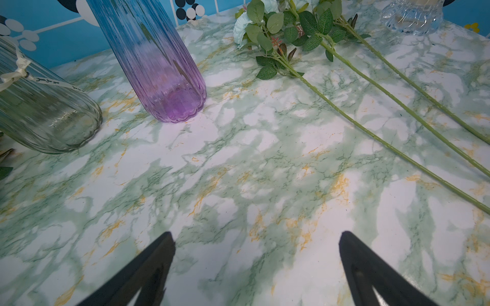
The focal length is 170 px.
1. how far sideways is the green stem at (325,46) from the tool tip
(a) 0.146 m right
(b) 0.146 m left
a
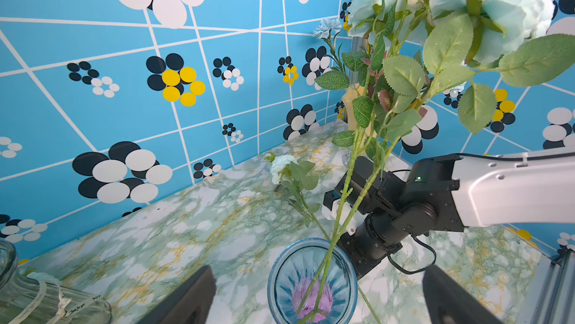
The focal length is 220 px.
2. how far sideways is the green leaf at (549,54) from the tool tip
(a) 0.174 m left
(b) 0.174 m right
b
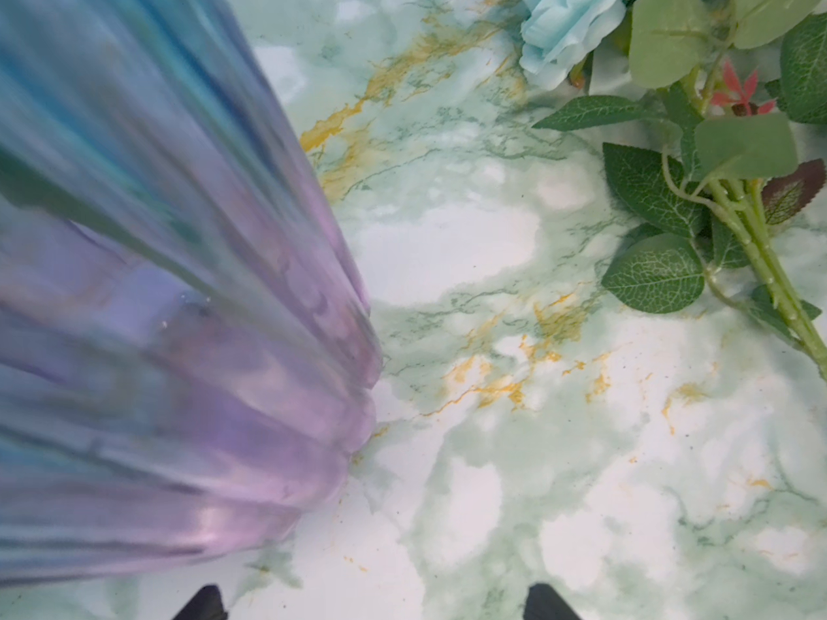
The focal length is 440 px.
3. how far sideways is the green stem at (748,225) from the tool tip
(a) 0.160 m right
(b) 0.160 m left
a
